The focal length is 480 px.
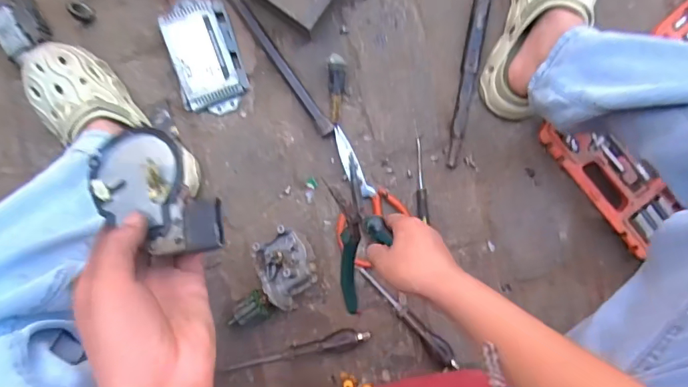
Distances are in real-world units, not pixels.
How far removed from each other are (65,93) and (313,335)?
1.500 feet

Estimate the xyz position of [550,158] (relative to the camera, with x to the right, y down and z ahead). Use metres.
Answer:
(0.295, -0.050, 0.685)

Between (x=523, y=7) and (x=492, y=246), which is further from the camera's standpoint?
(x=492, y=246)

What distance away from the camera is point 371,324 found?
691mm

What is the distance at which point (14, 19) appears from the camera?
2.052ft

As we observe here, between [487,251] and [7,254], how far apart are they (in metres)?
0.567

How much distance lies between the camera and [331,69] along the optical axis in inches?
26.00

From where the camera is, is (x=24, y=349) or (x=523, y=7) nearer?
(x=24, y=349)

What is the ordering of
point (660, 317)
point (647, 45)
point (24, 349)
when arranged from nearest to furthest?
point (24, 349), point (660, 317), point (647, 45)

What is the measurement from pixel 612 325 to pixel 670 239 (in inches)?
3.13

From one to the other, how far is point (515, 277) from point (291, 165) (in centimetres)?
36.2

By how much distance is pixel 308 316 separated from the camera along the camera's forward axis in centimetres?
69.1

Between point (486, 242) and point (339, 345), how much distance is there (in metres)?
0.256

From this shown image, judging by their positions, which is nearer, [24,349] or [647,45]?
[24,349]

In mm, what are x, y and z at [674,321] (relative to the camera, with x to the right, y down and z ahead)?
(226, 87, 327)

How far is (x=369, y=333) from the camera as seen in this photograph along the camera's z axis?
2.213ft

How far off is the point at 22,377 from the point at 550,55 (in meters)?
0.595

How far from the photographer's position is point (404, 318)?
2.255 ft

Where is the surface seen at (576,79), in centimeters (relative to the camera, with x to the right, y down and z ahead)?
(25.6, -12.5, 52.7)

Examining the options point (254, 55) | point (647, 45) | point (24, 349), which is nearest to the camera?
point (24, 349)

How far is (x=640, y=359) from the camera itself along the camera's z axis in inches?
13.34

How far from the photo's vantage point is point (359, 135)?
685 millimetres

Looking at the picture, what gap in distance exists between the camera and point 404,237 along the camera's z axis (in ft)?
1.456
